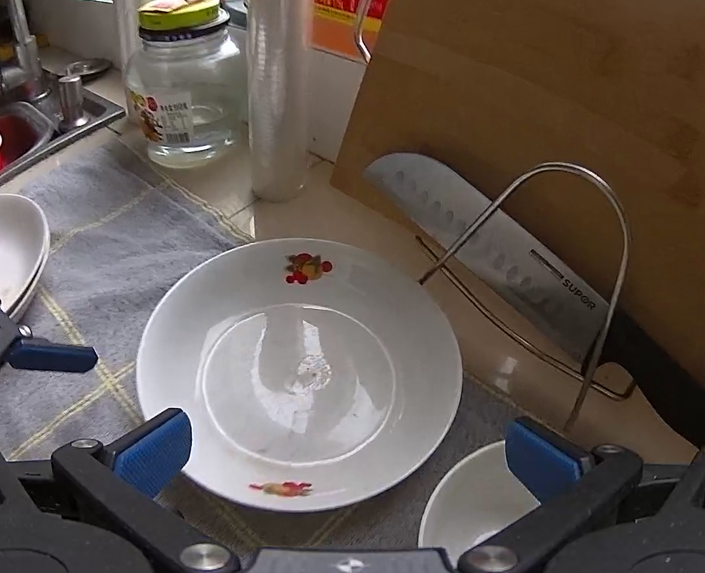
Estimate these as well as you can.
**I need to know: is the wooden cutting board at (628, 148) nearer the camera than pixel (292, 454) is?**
yes

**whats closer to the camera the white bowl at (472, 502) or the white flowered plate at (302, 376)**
white bowl

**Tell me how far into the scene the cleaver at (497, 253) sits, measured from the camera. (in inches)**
10.7

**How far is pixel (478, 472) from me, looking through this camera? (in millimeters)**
215

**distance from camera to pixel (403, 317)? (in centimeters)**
30.6

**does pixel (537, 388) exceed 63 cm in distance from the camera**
no

